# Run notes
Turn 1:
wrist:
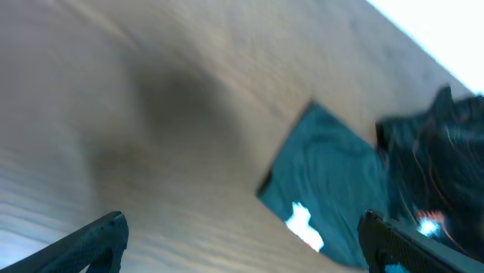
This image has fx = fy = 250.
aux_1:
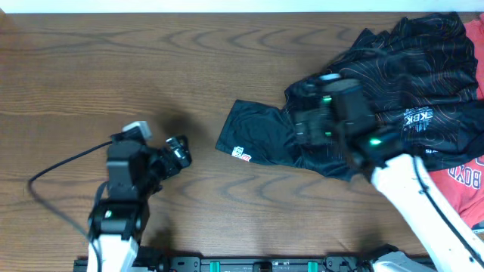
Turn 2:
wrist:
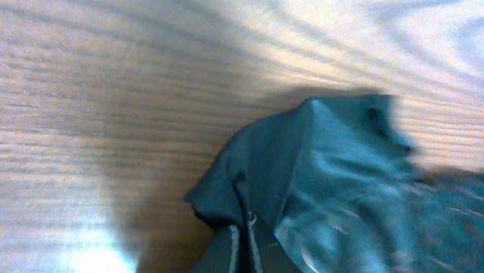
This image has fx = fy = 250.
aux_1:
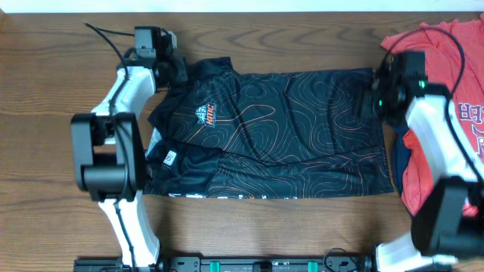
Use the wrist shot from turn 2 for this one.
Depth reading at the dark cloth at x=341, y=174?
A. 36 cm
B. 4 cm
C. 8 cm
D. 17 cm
D.
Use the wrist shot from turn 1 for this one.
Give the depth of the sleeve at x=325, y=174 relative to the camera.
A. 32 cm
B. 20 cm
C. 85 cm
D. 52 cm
A.
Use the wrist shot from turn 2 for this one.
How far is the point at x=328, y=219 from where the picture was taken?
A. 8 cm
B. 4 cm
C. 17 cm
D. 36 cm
C.
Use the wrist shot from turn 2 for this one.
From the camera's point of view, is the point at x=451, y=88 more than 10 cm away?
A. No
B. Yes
B.
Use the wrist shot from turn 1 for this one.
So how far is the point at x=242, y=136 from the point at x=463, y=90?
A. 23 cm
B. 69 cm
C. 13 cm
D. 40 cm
B.
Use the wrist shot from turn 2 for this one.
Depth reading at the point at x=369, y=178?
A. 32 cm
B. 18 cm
B.
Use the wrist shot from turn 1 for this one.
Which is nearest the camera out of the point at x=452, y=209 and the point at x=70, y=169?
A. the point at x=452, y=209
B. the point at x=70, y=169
B.
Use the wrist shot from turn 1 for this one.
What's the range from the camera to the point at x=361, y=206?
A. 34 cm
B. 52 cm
A.
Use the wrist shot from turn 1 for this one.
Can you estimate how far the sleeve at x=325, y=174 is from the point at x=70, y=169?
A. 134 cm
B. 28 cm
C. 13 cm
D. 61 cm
B.
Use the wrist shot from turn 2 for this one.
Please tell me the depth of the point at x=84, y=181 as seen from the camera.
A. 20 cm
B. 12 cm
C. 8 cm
B.
